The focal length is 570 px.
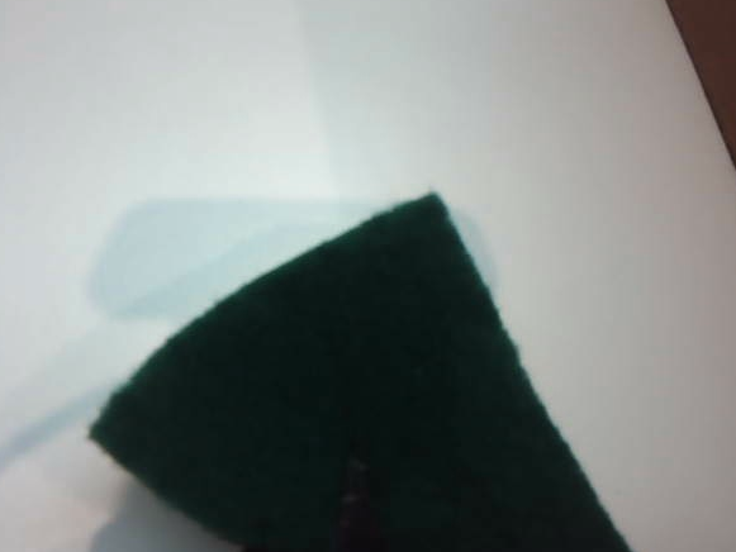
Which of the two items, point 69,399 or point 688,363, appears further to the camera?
point 688,363

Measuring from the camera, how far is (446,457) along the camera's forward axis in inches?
3.33

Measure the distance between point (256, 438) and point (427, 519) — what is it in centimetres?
2.8

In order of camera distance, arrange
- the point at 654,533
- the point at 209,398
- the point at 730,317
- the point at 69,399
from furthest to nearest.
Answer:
the point at 730,317 > the point at 654,533 > the point at 69,399 > the point at 209,398

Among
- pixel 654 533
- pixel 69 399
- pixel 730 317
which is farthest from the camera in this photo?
pixel 730 317

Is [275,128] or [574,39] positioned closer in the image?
[275,128]

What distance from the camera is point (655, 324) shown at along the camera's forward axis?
139 mm

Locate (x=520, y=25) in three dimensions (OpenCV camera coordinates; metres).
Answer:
(0.041, -0.067, 0.154)

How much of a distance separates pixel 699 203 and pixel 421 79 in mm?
83

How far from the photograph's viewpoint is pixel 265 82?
129 millimetres

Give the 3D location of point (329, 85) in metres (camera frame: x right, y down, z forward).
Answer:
(-0.009, -0.044, 0.133)

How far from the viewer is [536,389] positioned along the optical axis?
126mm

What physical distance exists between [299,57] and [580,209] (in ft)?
0.255

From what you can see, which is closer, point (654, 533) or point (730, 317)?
point (654, 533)

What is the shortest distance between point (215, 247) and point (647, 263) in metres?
0.105

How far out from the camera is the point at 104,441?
0.076 m

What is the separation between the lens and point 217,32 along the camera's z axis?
0.129m

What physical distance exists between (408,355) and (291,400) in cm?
1.8

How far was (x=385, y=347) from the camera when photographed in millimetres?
85

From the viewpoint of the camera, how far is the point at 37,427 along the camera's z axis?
10.0 centimetres

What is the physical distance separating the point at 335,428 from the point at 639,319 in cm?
9.1

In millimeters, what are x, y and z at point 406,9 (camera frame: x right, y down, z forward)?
(10, -68, 145)

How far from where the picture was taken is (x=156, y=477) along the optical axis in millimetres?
75
